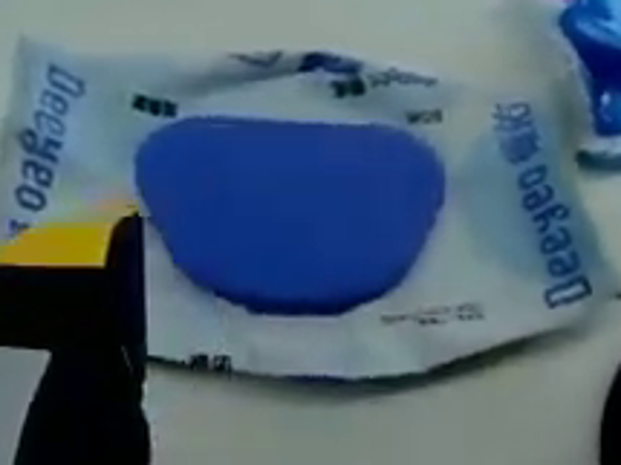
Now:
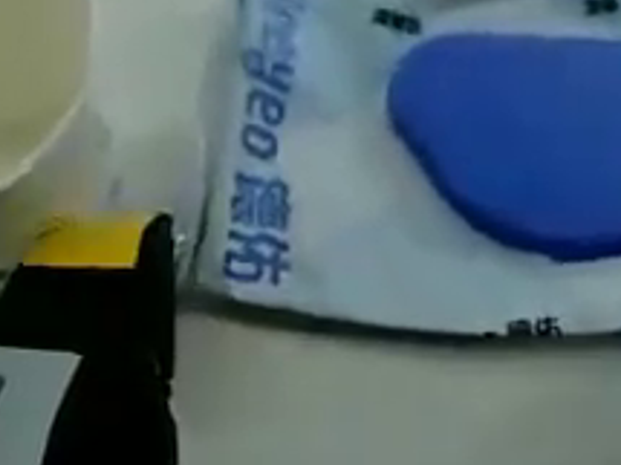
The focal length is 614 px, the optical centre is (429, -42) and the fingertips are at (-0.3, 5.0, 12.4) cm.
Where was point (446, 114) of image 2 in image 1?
[175, 187]
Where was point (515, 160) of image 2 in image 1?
[226, 227]
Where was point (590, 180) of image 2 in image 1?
[298, 248]
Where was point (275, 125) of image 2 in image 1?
[45, 187]
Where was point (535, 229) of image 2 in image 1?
[237, 285]
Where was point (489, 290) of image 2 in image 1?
[191, 329]
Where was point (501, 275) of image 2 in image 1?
[202, 319]
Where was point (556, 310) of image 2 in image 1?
[230, 350]
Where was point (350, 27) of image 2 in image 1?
[115, 110]
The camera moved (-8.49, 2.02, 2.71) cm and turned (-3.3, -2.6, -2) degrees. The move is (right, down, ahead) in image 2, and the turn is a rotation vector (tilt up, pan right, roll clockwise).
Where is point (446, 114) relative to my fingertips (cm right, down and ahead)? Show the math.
Match in image 1: (175, 187)
Lens distortion: too large to triangulate
Depth ≈ 16.6 cm
Right of the camera = (x - centre x) × depth / focal length = (446 - 429) × 16.6 / 614 = 0.5 cm
Down from the camera = (y - centre y) × depth / focal length = (114 - (-42)) × 16.6 / 614 = 4.2 cm
Offset = (right, down, depth) - fingertips = (0.5, 4.2, 16.6) - (-0.3, 5.0, 12.4) = (0.8, -0.8, 4.2) cm
If I closed now, would that point be between the fingertips? no
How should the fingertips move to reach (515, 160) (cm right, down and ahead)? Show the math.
Match in image 1: (226, 227)
Lens distortion: too large to triangulate
Depth ≈ 16.0 cm
Right of the camera ≈ 2.4 cm
Down from the camera ≈ 5.5 cm
Offset = (right, down, depth) - fingertips = (2.4, 5.5, 16.0) - (-0.3, 5.0, 12.4) = (2.7, 0.5, 3.6) cm
If I closed now, would that point be between the fingertips? no
